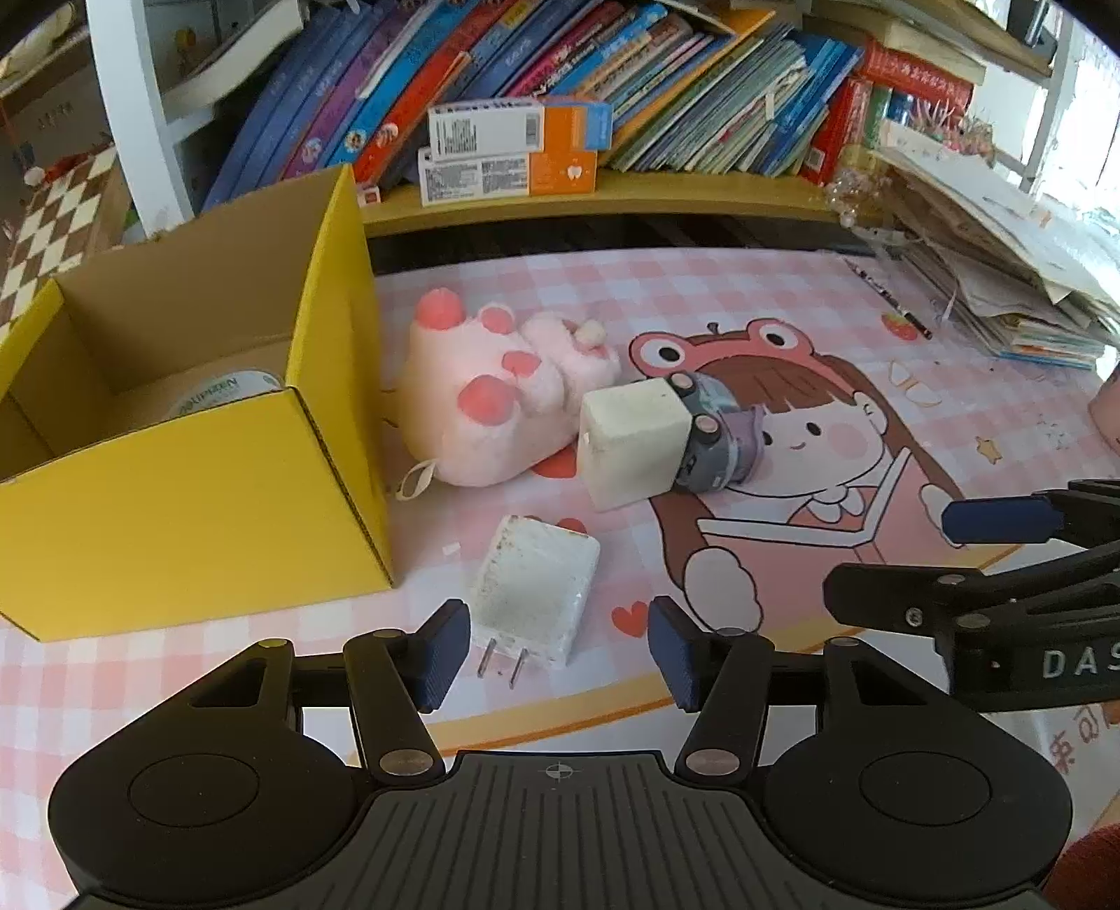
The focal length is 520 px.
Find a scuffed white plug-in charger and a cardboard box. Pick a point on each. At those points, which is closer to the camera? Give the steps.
Scuffed white plug-in charger: at (526, 601), depth ≈ 19.0 cm
Cardboard box: at (138, 519), depth ≈ 13.8 cm
Compare the depths: 13.8 < 19.0
Closer: cardboard box
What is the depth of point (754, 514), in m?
0.248
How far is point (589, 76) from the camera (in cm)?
35.1
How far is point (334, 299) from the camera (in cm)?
18.7
